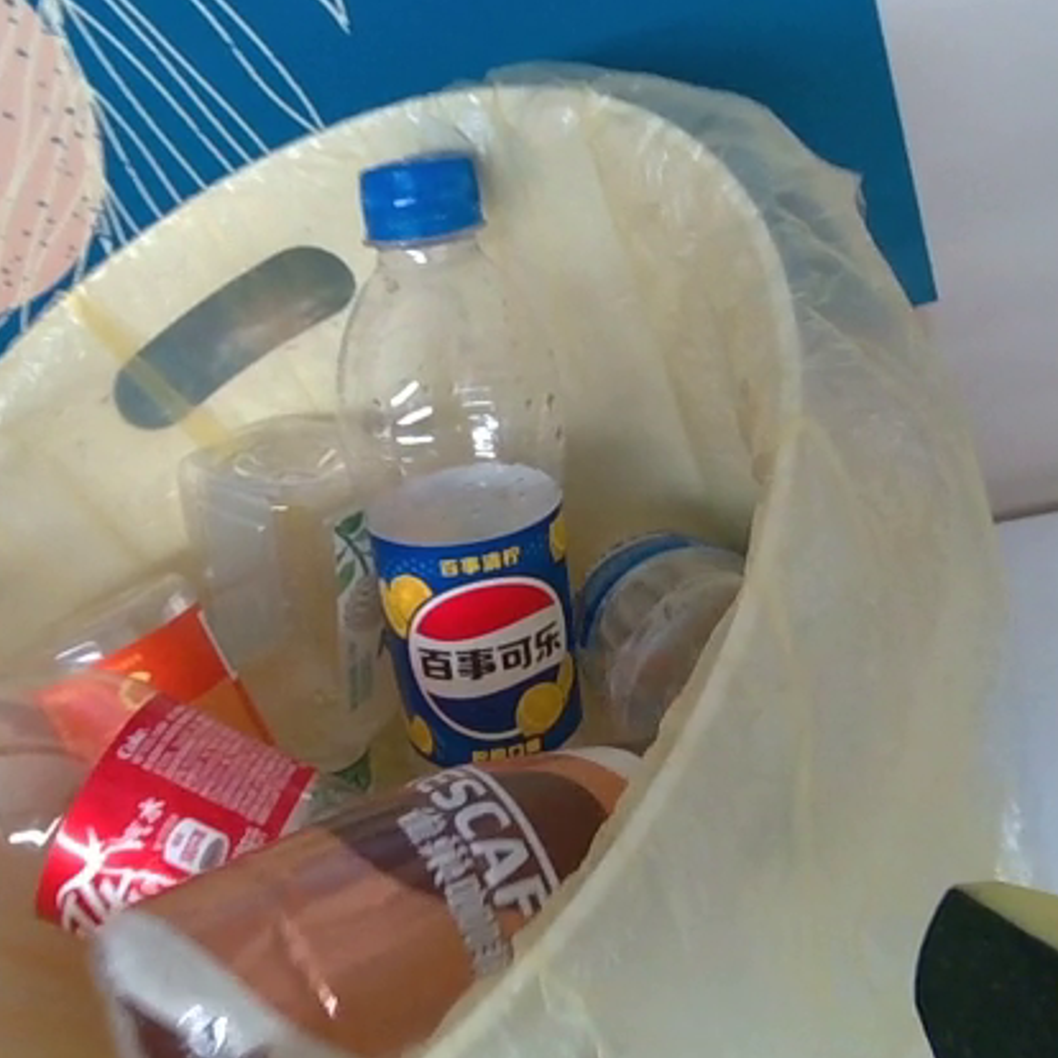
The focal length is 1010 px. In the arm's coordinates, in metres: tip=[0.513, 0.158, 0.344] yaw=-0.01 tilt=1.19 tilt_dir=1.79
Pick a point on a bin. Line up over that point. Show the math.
Bin: at (701, 1015)
Spot straight below the gripper: (588, 1010)
Error right in the image ≈ 0.009 m
Error up in the image ≈ 0.002 m
Image right, in the arm's axes = (cos(yaw), sin(yaw)) = (cos(-0.01), sin(-0.01)) = (1.000, -0.010)
Image up, in the arm's axes = (-sin(yaw), cos(yaw)) = (0.010, 1.000)
Move = error right · image right + error up · image up = 0.009 · (1.000, -0.010) + 0.002 · (0.010, 1.000) = (0.009, 0.002) m
Target = tip + move = (0.513, 0.158) + (0.009, 0.002) = (0.522, 0.160) m
Distance to move = √(0.009² + 0.002²) = 0.009 m
Lined up before moving (within 0.02 m)? 0.009 < 0.02, so yes
